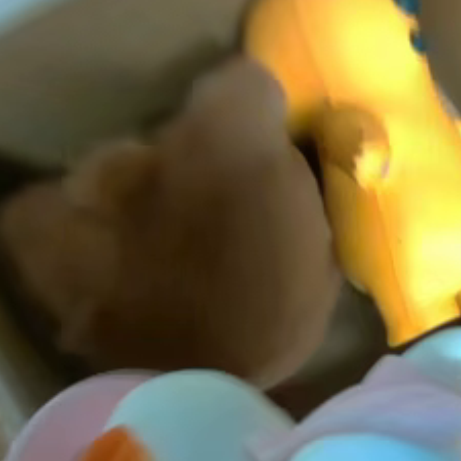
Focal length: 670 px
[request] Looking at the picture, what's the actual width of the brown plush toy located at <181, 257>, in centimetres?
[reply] Probably around 8.5cm.
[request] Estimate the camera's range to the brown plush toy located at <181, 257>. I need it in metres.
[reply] Roughly 0.189m.
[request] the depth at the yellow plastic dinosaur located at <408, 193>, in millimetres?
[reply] It's 207mm away.
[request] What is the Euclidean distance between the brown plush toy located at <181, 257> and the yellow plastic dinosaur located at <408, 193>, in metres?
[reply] I'd say 0.072m.
